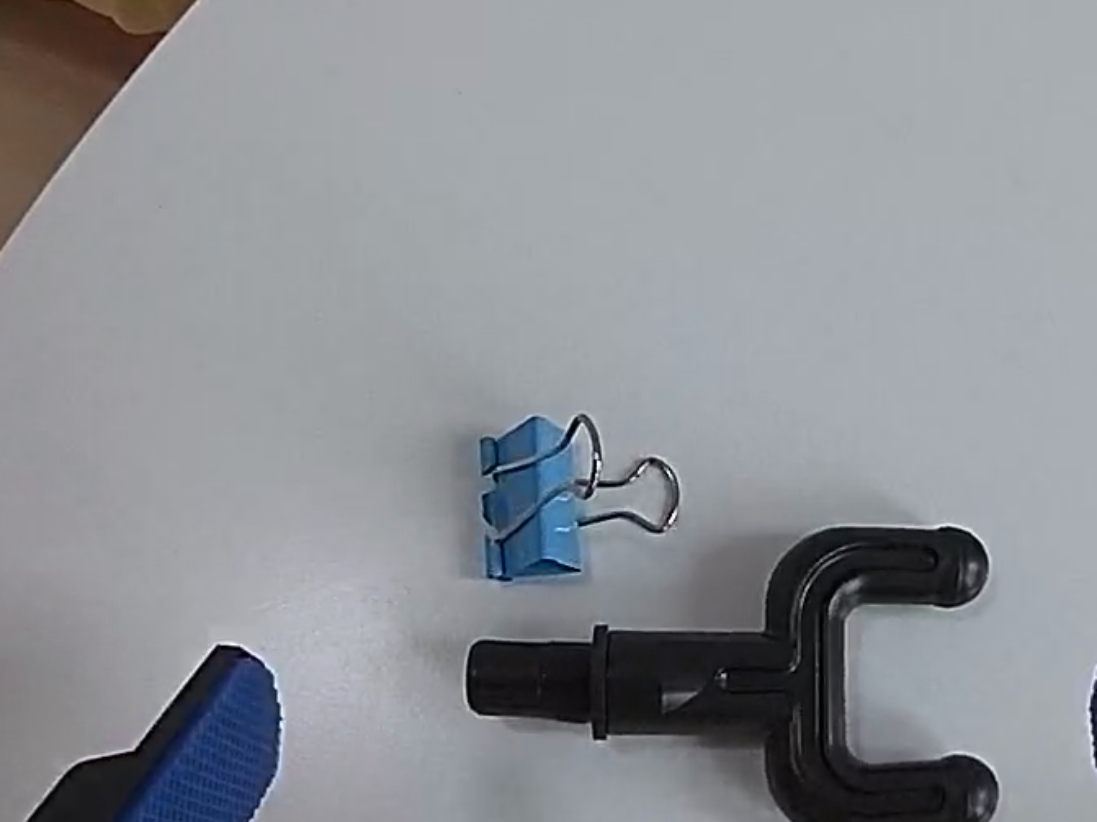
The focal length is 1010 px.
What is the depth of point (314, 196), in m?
0.20
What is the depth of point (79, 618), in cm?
16.4
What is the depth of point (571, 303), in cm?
18.8
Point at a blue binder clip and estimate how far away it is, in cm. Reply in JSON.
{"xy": [537, 492], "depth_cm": 16.2}
